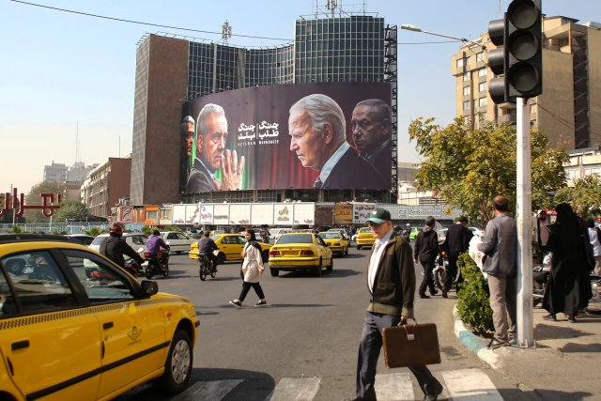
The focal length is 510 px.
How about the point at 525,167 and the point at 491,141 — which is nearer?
the point at 525,167

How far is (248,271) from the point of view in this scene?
10.7 meters

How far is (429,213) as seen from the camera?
197 feet

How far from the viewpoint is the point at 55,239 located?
4.15 metres

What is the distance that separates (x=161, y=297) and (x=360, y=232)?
103 feet

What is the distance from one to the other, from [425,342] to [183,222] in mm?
61289

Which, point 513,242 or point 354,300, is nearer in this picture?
point 513,242

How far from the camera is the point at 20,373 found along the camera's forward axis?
309 centimetres

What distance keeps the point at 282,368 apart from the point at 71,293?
2.94m

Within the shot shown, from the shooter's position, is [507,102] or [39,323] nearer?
[39,323]

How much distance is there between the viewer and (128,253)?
9266mm

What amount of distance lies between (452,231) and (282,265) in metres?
7.19

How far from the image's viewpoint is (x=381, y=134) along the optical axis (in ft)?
259

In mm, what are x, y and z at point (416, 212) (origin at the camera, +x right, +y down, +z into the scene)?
(13743, 1447, 60531)

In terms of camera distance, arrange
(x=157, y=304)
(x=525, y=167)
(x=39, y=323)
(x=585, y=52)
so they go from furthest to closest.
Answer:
(x=585, y=52)
(x=525, y=167)
(x=157, y=304)
(x=39, y=323)

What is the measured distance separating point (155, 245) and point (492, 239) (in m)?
14.1

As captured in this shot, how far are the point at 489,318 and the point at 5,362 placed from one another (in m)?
5.71

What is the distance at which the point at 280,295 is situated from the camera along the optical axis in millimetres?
12922

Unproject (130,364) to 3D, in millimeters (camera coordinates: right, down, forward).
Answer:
(-1412, 1361, 4230)

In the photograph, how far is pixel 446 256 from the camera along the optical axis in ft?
40.0

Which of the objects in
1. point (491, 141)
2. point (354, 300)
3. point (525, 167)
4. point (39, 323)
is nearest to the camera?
point (39, 323)

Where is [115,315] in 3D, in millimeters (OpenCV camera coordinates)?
(-1501, 932, 4156)

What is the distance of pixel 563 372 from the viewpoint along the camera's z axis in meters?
5.22
